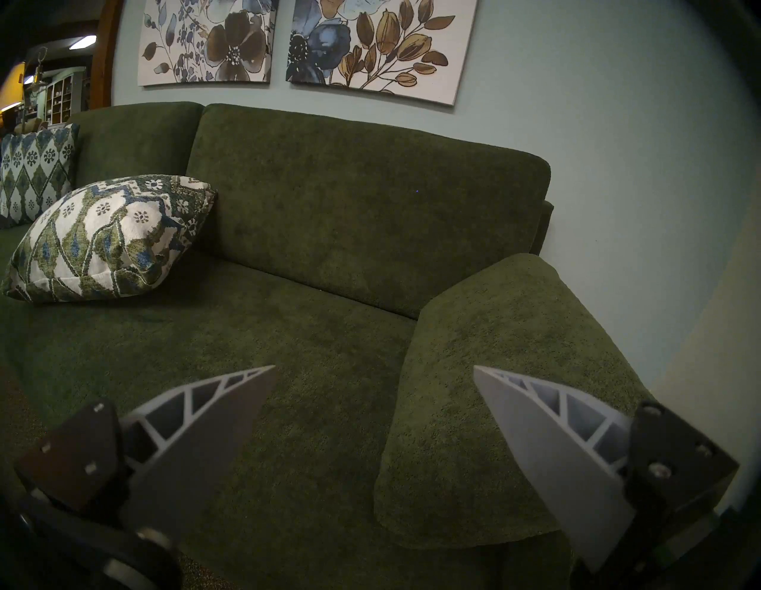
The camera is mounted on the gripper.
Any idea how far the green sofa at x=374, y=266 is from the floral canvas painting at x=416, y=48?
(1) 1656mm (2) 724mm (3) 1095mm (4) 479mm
2
